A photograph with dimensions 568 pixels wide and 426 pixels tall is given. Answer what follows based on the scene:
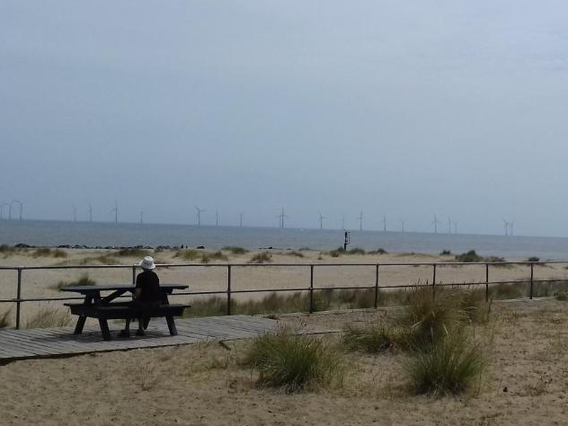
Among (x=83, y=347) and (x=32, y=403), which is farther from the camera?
(x=83, y=347)

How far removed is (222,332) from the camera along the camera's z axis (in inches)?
527

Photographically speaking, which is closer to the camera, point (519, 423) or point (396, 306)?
point (519, 423)

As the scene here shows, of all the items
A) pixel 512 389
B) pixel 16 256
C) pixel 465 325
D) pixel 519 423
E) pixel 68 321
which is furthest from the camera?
pixel 16 256

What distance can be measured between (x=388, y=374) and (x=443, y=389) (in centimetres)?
130

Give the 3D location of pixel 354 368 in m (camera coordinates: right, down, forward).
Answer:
(0.88, 1.94, 10.35)

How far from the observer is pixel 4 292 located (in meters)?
24.5

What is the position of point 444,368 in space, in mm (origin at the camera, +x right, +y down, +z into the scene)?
(1771, 1713, 9160)

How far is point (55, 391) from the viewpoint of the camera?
29.4ft

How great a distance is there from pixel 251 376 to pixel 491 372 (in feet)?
9.80

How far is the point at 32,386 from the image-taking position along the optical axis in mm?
9170

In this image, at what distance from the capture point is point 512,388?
939 cm

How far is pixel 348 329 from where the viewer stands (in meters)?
12.8

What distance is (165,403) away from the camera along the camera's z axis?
849cm

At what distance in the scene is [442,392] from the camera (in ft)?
29.4

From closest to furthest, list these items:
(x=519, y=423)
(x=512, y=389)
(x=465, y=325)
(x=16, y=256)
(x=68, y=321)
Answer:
(x=519, y=423) → (x=512, y=389) → (x=465, y=325) → (x=68, y=321) → (x=16, y=256)

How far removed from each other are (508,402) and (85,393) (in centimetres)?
445

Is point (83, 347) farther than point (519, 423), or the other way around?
point (83, 347)

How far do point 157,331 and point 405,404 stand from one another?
19.2 ft

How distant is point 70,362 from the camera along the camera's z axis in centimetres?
1058

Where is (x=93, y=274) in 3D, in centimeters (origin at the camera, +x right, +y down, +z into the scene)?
(-746, 243, 3317)

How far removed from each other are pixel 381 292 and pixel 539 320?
7748 mm

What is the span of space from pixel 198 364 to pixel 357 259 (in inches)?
1861
